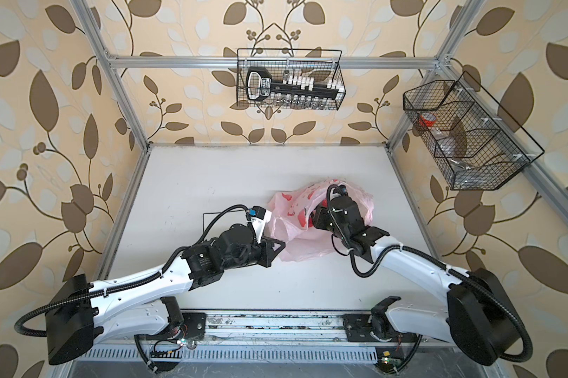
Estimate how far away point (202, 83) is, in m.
1.02
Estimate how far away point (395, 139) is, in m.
1.21
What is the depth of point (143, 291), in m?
0.47
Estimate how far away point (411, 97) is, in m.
0.88
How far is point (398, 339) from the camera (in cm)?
72.9
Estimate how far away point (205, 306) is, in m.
0.79
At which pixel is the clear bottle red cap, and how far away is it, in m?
(455, 150), 0.813 m
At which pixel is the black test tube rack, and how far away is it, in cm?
(292, 90), 86.6 cm
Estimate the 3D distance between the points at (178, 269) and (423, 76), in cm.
108.9
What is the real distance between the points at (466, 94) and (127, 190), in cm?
129.1
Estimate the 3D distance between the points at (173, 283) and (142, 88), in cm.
82.3
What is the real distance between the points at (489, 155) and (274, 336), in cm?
78.4
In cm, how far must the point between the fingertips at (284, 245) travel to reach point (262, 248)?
10.6
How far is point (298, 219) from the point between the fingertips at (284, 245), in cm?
13.4
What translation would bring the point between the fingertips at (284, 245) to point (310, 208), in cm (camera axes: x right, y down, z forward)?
8.7, -9.7, 6.3
